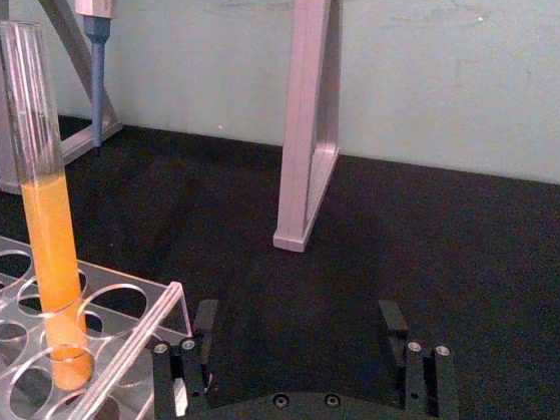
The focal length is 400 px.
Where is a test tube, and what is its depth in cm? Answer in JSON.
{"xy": [23, 51], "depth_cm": 15.7}
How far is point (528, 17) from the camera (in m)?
0.343
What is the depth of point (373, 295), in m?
0.280
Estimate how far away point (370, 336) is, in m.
0.252
